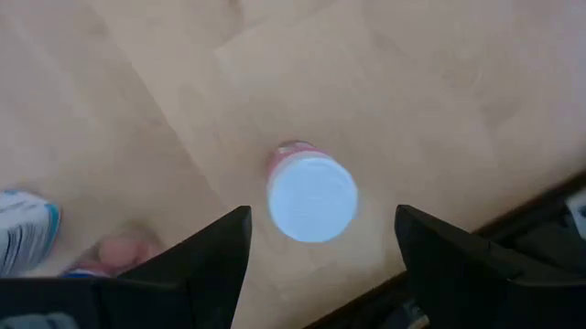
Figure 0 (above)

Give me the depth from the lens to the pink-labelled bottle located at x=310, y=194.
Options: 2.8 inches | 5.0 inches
5.0 inches
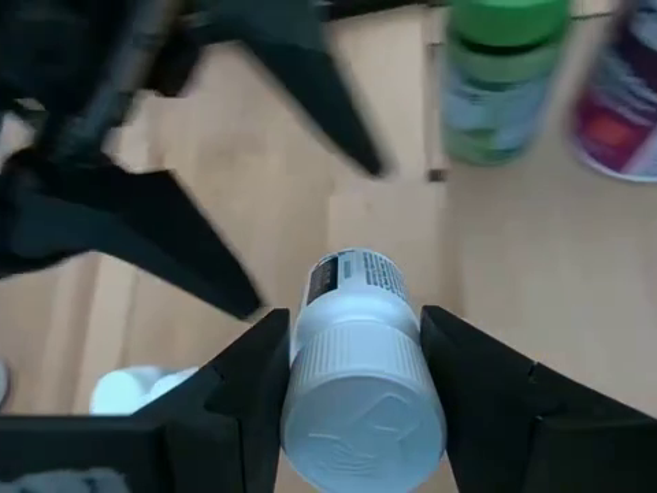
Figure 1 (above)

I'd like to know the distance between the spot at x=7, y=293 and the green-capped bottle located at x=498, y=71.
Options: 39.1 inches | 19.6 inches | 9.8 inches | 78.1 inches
19.6 inches
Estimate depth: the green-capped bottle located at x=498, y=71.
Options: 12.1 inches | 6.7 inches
6.7 inches
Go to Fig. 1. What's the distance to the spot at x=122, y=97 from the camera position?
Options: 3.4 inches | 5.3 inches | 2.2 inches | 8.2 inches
5.3 inches
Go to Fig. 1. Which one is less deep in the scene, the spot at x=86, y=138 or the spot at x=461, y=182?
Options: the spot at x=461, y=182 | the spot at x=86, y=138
the spot at x=86, y=138
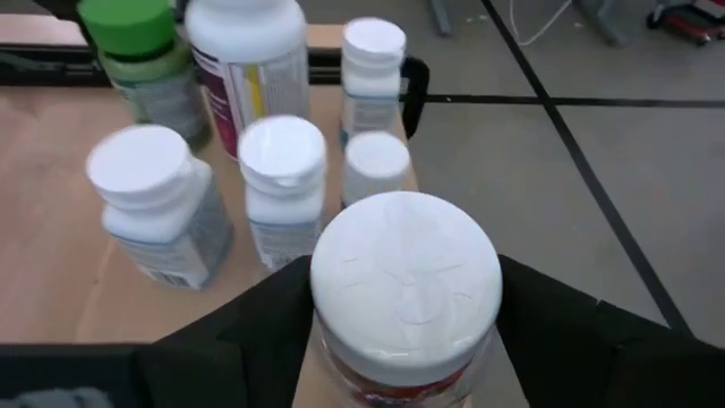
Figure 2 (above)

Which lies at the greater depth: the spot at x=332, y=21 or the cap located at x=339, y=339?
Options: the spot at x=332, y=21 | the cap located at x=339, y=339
the spot at x=332, y=21
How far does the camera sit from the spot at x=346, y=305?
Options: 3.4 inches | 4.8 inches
3.4 inches
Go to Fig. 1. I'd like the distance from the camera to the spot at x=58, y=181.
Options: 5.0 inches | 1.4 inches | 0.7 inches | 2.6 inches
5.0 inches
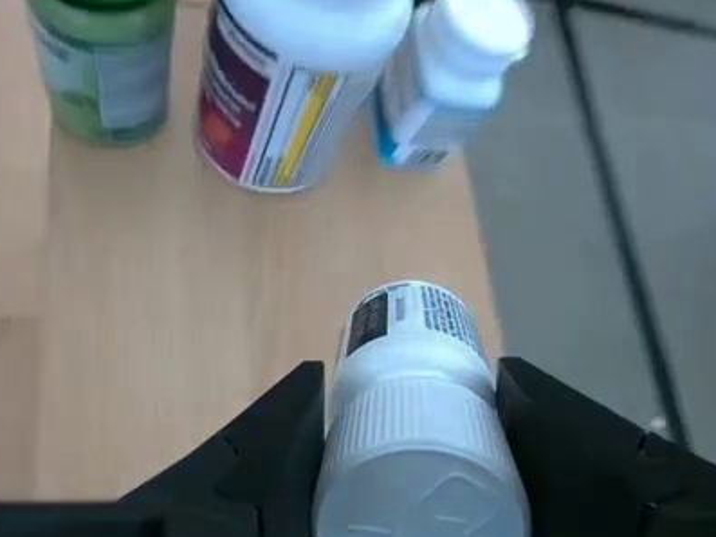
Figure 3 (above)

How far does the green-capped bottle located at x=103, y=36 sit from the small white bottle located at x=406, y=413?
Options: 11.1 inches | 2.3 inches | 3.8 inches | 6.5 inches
6.5 inches
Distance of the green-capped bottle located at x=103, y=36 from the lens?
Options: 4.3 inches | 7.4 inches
7.4 inches
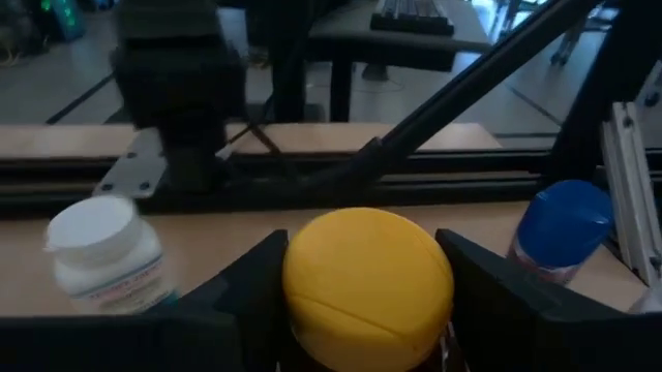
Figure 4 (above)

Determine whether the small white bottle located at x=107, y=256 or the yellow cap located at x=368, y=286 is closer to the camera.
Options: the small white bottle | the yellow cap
the yellow cap
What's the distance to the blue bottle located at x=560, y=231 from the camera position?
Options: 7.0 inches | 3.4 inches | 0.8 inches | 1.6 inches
7.0 inches
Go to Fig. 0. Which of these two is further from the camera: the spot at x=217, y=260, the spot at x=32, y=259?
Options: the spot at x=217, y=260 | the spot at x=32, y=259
the spot at x=32, y=259
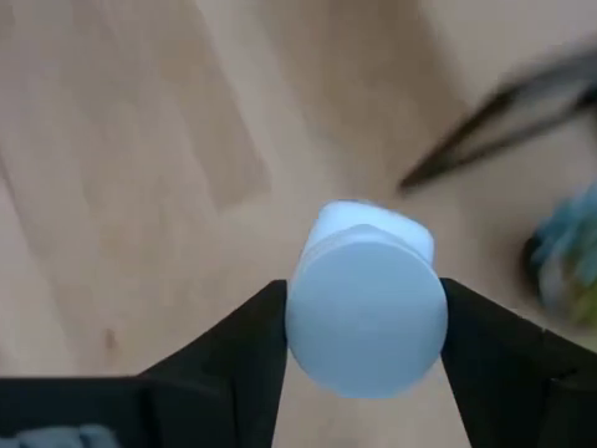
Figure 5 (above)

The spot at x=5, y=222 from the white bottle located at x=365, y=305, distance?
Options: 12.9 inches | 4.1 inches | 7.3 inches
12.9 inches
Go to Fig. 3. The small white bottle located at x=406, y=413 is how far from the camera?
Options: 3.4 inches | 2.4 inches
3.4 inches
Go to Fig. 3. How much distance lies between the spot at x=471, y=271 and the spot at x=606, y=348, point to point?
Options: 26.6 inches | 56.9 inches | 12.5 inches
56.9 inches
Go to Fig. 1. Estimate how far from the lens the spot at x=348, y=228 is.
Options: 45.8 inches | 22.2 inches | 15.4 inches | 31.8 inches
15.4 inches
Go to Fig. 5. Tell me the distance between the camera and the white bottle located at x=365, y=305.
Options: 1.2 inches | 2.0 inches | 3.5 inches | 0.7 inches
3.5 inches
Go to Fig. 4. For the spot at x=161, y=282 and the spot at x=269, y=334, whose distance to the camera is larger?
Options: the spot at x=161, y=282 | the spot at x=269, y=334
the spot at x=161, y=282
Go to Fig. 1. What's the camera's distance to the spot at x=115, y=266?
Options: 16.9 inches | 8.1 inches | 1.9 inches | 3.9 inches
16.9 inches
